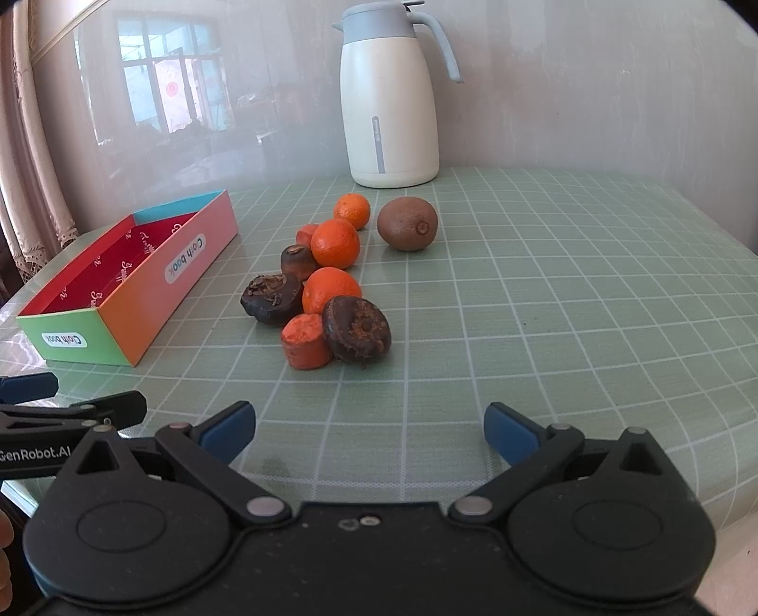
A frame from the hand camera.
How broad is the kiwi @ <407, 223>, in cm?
approximately 5.2 cm
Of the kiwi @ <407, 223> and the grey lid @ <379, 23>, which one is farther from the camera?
the grey lid
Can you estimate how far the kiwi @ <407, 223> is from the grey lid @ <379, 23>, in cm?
approximately 28.7 cm
